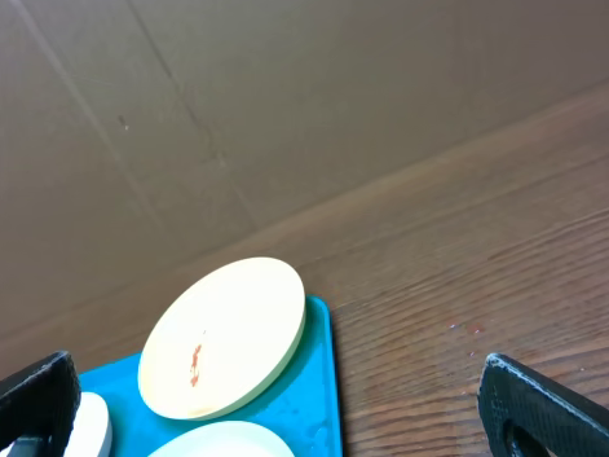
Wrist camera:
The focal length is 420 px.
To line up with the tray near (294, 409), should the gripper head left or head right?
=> right
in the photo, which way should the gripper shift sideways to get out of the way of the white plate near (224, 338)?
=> right
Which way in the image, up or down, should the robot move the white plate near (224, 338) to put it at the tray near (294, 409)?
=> down
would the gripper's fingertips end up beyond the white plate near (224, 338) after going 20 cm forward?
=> no
